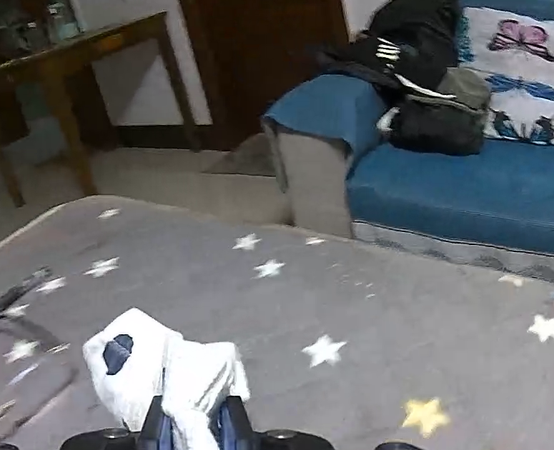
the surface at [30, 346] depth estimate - 377 mm
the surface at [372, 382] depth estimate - 293 mm
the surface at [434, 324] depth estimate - 325 mm
